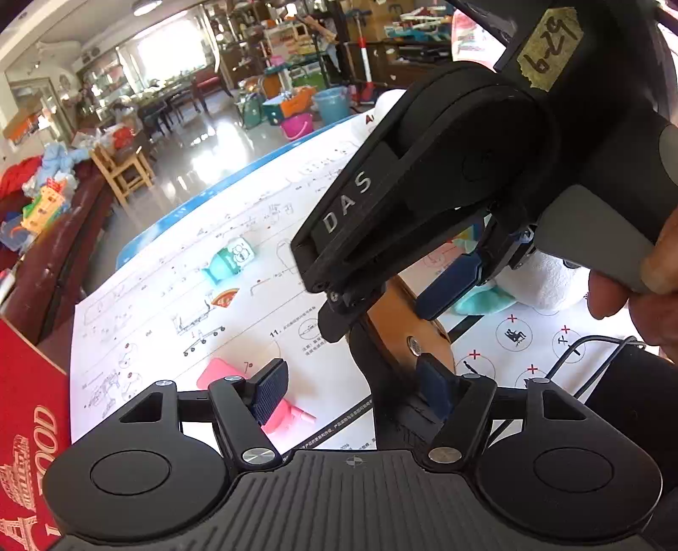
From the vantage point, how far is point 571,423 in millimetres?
61

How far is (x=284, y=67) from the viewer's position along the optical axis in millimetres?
2306

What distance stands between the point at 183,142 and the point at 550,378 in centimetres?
379.0

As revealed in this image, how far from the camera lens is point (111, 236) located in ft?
5.802

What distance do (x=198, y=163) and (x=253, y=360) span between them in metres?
2.511

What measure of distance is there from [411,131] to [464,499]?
0.082m

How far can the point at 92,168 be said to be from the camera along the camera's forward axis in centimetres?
176.9

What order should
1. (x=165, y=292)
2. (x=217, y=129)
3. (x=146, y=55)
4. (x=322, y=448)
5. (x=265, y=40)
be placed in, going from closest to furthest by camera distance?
(x=322, y=448) → (x=165, y=292) → (x=265, y=40) → (x=217, y=129) → (x=146, y=55)

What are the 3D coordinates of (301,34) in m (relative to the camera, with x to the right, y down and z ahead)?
(-0.475, -2.385, 2.261)

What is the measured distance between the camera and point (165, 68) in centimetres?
341.6

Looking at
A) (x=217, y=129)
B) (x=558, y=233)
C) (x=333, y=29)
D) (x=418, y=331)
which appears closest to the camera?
(x=558, y=233)

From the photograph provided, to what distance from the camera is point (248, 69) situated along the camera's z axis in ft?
8.164

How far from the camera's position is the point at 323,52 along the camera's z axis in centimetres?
226.5

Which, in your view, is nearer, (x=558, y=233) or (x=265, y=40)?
(x=558, y=233)

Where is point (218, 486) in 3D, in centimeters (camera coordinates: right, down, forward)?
(-2.6, 3.9, 4.8)

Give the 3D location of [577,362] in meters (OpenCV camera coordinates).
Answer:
(0.172, 0.057, 0.192)

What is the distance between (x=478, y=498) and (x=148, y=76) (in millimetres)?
5679

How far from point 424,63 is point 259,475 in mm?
2058

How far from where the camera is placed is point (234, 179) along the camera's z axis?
0.528 m

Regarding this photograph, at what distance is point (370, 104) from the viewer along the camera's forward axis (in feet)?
6.506

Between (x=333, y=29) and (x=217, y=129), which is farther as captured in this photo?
(x=217, y=129)

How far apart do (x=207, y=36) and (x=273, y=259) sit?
17.632ft
